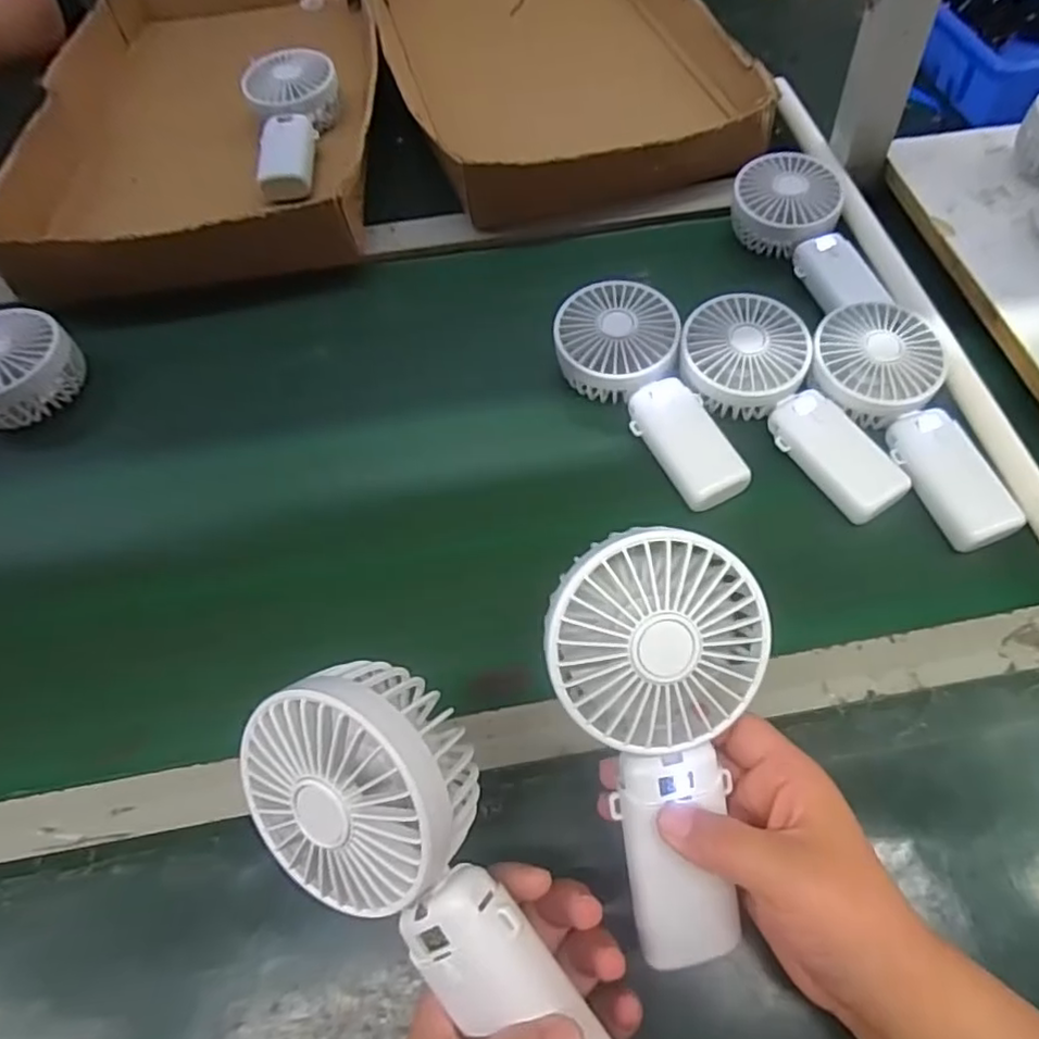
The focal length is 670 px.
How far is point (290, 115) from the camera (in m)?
0.614
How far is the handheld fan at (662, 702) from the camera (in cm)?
27.6
